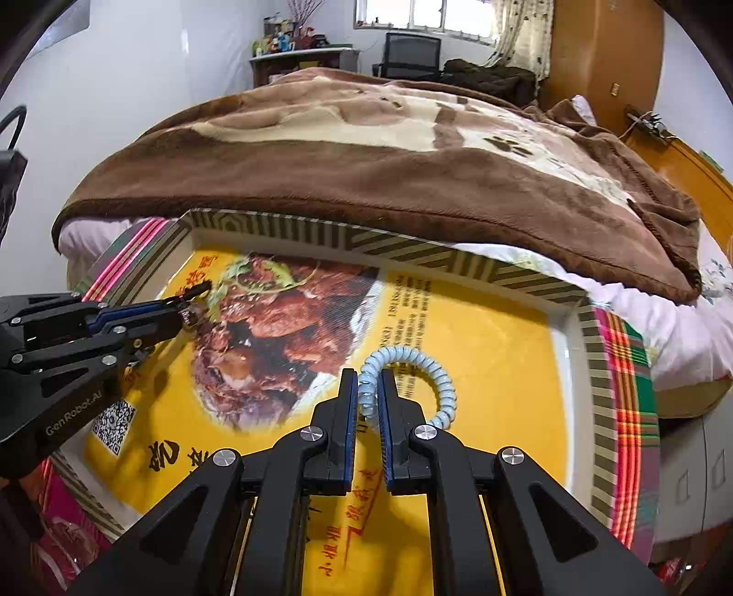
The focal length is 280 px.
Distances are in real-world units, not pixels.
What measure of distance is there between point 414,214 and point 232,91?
1.996 m

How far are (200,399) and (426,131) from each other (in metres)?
0.650

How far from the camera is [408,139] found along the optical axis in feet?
1.621

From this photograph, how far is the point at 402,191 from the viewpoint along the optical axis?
36.5cm

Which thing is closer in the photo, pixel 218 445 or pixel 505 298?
pixel 218 445

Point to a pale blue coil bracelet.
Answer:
(412, 362)

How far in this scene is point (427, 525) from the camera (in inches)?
4.06

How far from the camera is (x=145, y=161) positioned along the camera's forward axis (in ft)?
1.239

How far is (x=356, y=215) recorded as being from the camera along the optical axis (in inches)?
12.34

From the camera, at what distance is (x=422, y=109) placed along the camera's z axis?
64.4cm

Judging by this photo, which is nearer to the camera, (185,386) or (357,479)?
(357,479)

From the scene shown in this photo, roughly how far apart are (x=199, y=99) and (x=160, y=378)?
1.863 metres

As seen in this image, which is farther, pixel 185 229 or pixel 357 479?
pixel 185 229

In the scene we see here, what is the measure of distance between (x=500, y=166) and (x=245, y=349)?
550 millimetres

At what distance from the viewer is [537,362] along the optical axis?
15.9 cm

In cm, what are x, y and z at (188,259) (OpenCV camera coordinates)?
(-15.6, -4.3, 21.2)

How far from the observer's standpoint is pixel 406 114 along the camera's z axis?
1.968 ft

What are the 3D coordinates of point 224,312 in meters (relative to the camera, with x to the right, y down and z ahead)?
(-0.095, 0.003, 0.175)

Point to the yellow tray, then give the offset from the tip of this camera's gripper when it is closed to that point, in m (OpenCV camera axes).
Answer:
(591,367), offset (0.143, 0.001, 0.004)
